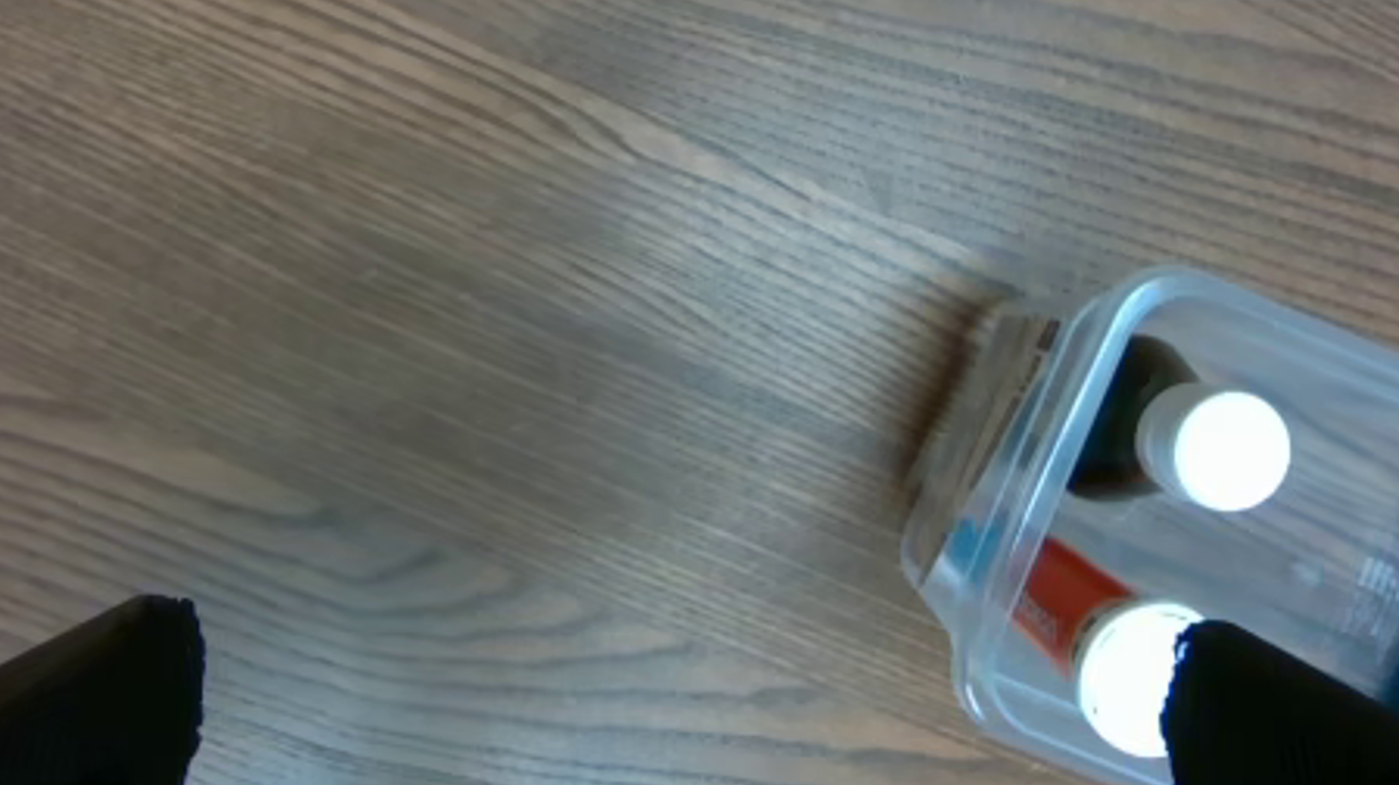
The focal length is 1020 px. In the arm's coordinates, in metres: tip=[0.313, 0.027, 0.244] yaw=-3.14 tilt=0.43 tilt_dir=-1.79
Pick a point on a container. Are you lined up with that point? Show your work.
Container: at (1316, 565)
Spot straight below the gripper: (602, 372)
Offset right in the image ≈ 0.264 m
Offset up in the image ≈ -0.070 m
Image right, in the arm's axes = (cos(yaw), sin(yaw)) = (cos(-3.14), sin(-3.14)) = (-1.000, -0.002)
Image up, in the arm's axes = (-sin(yaw), cos(yaw)) = (0.002, -1.000)
Move = offset right × image right + offset up × image up = 0.264 × (-1.000, -0.002) + (-0.070) × (0.002, -1.000) = (-0.264, 0.069) m
Goal = tip + move = (0.313, 0.027) + (-0.264, 0.069) = (0.049, 0.096) m
Length of the move = √((-0.264)² + 0.069²) = 0.273 m
Lined up (within 0.02 m)? 0.273 ≥ 0.02, so no
